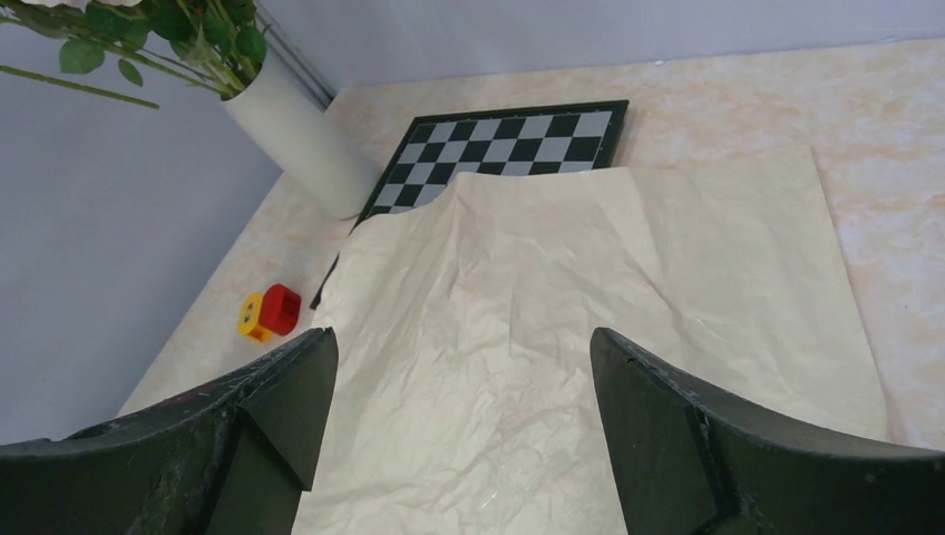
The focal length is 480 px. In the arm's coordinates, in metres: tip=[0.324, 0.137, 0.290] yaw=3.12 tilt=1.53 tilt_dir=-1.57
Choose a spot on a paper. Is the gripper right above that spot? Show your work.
Paper: at (683, 256)
Spot straight below the gripper: (633, 505)
Offset right in the picture ≈ 0.083 m
Offset up in the picture ≈ 0.191 m
Picture right, in the arm's axes = (cos(yaw), sin(yaw)) = (cos(3.12), sin(3.12)) = (-1.000, 0.022)
Picture up, in the arm's axes = (-sin(yaw), cos(yaw)) = (-0.022, -1.000)
Move = offset right · picture right + offset up · picture up = 0.083 · (-1.000, 0.022) + 0.191 · (-0.022, -1.000) = (-0.087, -0.189) m
New position = tip + move = (0.324, 0.137) + (-0.087, -0.189) = (0.237, -0.052) m
Distance to move = √((-0.087)² + (-0.189)²) = 0.208 m
Lined up (within 0.02 m)? 0.208 ≥ 0.02, so no
